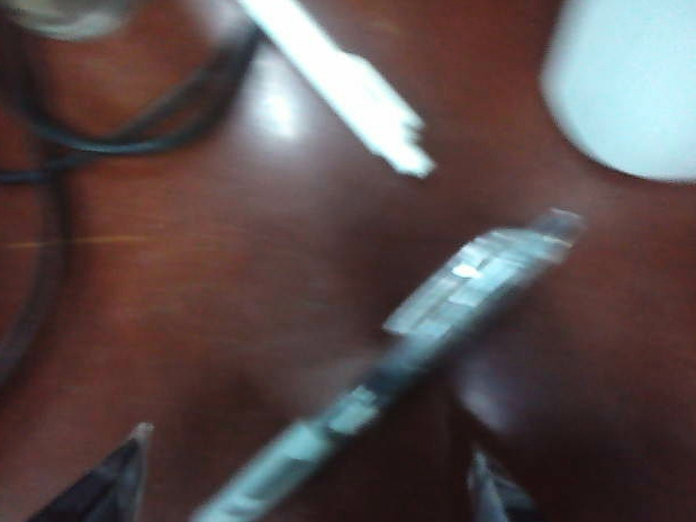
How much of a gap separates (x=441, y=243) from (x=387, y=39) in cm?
6.6

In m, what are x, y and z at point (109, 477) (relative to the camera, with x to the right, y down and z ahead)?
(-0.039, 0.035, 0.084)

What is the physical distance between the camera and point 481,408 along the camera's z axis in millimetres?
134

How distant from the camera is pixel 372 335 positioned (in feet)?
0.466

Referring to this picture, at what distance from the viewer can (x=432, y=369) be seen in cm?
13.8

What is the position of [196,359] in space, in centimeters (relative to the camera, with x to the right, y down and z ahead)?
(-4.4, 2.9, 15.0)

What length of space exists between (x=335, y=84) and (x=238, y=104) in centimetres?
3.1

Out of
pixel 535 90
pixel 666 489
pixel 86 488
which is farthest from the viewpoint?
pixel 535 90

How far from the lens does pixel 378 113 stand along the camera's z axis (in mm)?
153

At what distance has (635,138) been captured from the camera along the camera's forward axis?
0.129m

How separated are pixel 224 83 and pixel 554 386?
13.2 centimetres

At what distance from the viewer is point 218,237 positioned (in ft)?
0.508

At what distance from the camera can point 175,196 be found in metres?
0.159

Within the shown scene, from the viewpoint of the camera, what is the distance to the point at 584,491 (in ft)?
0.419

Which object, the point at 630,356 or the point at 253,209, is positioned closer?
the point at 630,356

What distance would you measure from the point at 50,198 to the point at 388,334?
117mm

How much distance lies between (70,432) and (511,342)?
0.130 metres

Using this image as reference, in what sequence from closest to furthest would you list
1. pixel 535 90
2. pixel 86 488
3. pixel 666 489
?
pixel 86 488 < pixel 666 489 < pixel 535 90

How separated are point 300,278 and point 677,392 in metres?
0.103

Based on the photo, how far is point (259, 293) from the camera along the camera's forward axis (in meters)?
0.150

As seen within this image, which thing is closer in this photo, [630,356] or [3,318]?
[630,356]

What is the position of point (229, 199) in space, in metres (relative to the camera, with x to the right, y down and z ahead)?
(-0.036, -0.019, 0.156)
